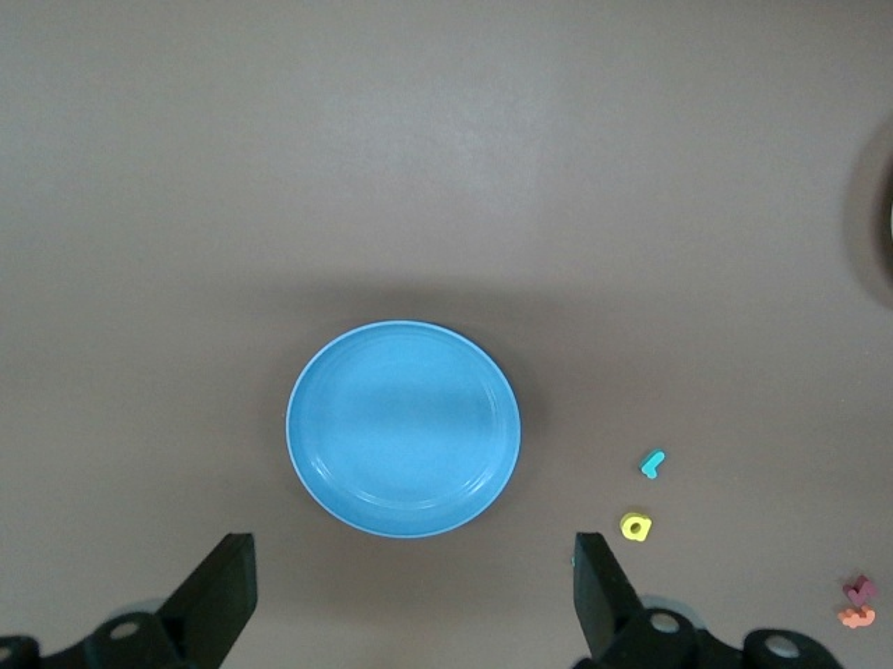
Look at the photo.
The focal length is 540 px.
To fit around the blue plate, the fingers should spread 19.8 cm.
From where the picture was taken, the blue plate is about 47.7 cm away.
